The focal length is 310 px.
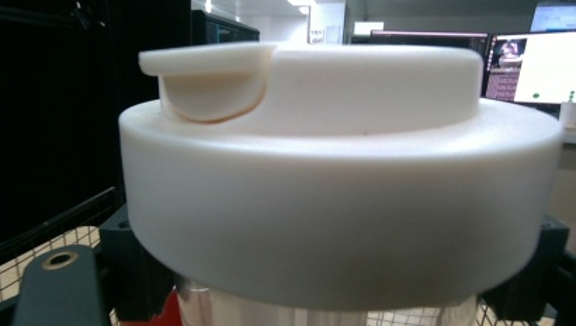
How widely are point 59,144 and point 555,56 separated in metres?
2.319

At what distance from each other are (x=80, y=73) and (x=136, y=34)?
283 millimetres

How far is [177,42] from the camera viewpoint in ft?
3.836

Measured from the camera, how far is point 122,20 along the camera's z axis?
48.32 inches

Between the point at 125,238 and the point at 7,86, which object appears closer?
the point at 125,238

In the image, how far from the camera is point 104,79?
1.281 metres

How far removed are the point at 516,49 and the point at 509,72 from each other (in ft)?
0.375

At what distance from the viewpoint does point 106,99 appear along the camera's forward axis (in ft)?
4.285

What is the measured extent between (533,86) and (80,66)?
2.150m

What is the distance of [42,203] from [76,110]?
391 millimetres

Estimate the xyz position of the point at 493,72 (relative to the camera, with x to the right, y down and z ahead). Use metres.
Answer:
(1.117, -0.492, 1.644)

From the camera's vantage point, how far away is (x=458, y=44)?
1.691 m

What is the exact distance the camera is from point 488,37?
5.338ft

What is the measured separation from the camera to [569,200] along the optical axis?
131.7 centimetres

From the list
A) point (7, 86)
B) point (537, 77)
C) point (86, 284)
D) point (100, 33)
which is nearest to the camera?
point (86, 284)

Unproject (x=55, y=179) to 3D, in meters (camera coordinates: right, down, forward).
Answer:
(-0.929, 0.065, 1.214)

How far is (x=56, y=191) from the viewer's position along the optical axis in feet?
4.027

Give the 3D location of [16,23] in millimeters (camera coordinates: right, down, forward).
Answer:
(-893, -460, 1004)

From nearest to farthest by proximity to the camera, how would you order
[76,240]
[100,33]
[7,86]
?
[76,240] < [7,86] < [100,33]

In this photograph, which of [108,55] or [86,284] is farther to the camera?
[108,55]

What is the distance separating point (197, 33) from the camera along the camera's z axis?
122.8cm

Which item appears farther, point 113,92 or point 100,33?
point 113,92

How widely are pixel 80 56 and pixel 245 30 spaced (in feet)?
2.584
